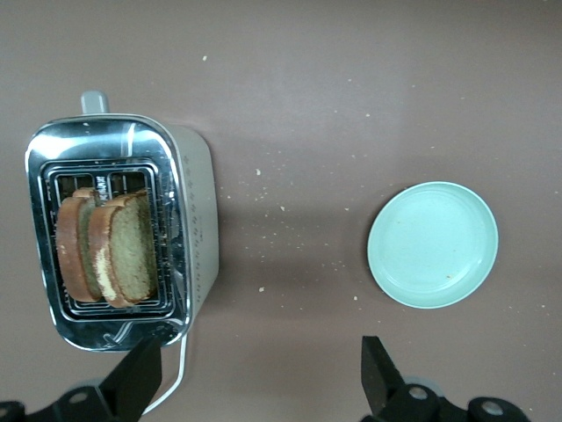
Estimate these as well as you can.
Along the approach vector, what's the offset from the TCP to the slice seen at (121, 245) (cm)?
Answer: Around 15.2 cm to go.
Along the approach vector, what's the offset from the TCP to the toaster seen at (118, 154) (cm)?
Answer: Around 16.9 cm to go.
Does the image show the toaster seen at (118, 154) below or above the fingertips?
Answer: The toaster seen at (118, 154) appears above the fingertips in the image.
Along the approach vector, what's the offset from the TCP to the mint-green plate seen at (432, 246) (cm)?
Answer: Around 36.5 cm to go.
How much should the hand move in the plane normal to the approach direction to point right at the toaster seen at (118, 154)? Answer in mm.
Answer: The gripper should go 149 mm to the left and 106 mm up.
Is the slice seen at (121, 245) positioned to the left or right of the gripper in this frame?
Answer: Confirmed: left.
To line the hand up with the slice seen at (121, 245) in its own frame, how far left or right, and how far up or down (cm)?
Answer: The sideways and vertical offset from the gripper's axis to the slice seen at (121, 245) is 14.0 cm to the left and 2.0 cm up.
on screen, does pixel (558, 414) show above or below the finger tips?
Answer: In the photo, pixel (558, 414) is below the finger tips.
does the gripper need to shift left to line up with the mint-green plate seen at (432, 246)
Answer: no
